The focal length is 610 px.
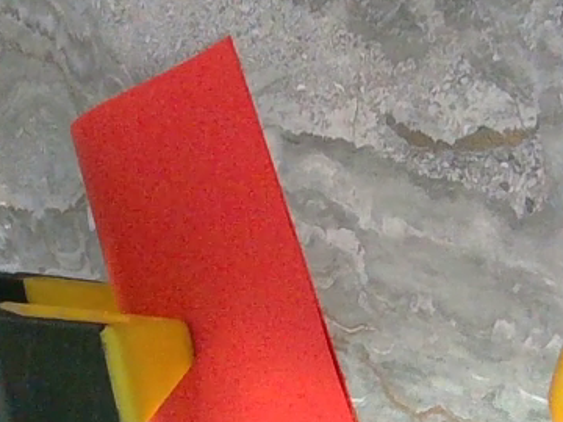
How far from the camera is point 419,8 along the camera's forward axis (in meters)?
0.148

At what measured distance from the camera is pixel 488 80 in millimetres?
139

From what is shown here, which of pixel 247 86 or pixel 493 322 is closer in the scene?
pixel 493 322

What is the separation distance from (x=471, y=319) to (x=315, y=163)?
6.2 cm

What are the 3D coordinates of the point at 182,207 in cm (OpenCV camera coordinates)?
(-3.7, -0.2, 22.4)

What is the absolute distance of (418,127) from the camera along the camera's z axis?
6.09 inches

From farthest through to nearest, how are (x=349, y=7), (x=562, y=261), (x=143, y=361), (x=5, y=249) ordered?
(x=5, y=249) → (x=143, y=361) → (x=349, y=7) → (x=562, y=261)

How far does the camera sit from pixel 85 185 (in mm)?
283

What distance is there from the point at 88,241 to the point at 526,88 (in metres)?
0.241

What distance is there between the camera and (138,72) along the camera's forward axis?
251mm

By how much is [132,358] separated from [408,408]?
0.268 feet

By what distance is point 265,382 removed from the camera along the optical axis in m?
0.206

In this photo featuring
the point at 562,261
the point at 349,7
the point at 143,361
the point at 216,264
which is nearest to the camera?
the point at 562,261

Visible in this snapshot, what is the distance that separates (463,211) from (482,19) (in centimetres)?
4.5

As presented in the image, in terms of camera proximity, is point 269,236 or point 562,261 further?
point 269,236

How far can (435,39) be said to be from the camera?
0.481ft

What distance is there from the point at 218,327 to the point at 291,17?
4.22 inches

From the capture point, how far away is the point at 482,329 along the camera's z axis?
0.153 metres

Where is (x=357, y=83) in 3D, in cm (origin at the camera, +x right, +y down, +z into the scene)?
(2.1, -3.5, 16.7)

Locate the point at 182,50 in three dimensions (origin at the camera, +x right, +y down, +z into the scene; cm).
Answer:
(-3.8, -6.1, 22.5)

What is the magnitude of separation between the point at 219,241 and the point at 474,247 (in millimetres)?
93

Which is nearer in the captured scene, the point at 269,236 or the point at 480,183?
the point at 480,183

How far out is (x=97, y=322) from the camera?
184 millimetres
